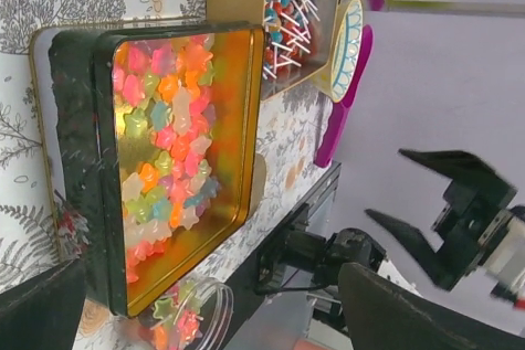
Where along the depth axis is the jar seen at (181, 329), counting from the camera in centimetres?
~36.0cm.
Right or left: which way to slide the gripper toward the jar seen at (181, 329)?
Left.
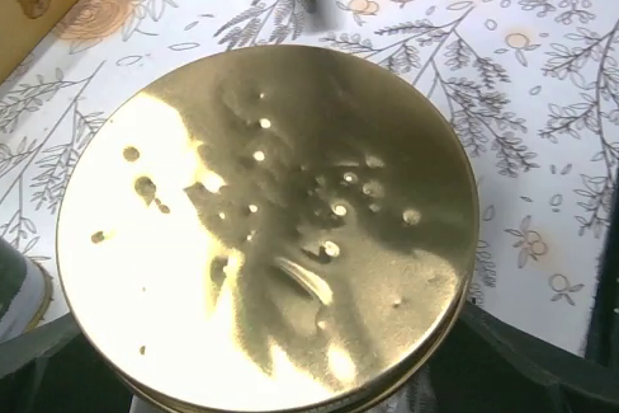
Where along the depth axis is the gold lid, counting from the camera in centimetres?
~9.2cm.
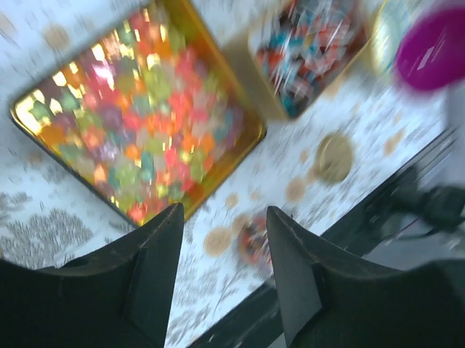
Where along the depth axis is the scoop seen at (430, 57), counting from the camera in centimetres?
~22.5cm.
